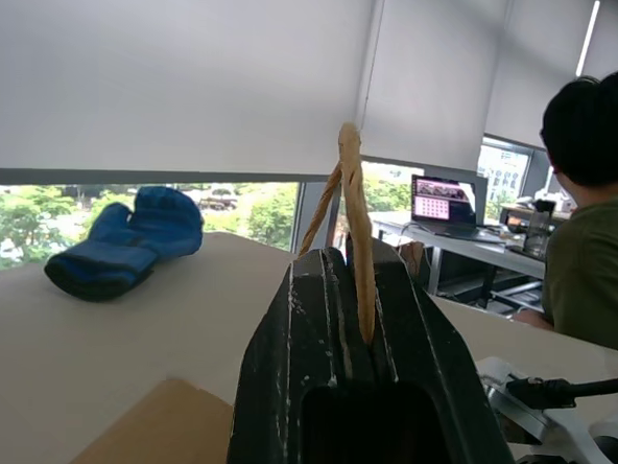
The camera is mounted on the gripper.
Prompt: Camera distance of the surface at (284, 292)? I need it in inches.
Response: 2.8 inches or so.

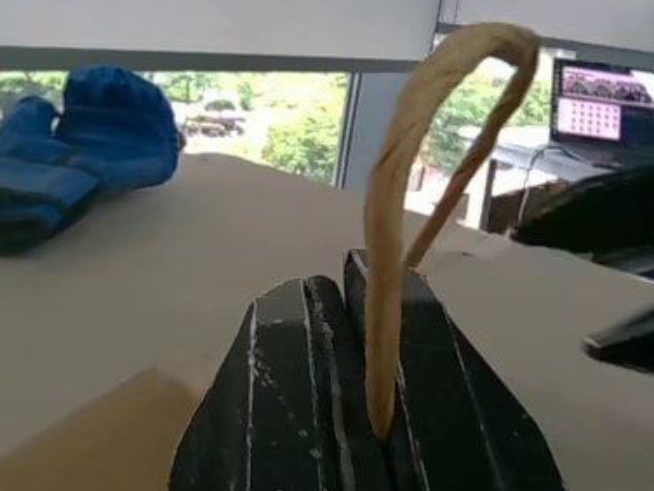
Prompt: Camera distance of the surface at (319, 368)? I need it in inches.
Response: 2.7 inches or so.

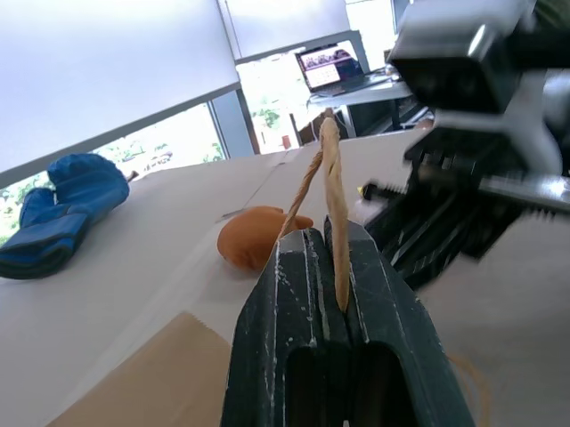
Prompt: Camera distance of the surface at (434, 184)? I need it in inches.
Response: 6.2 inches or so.

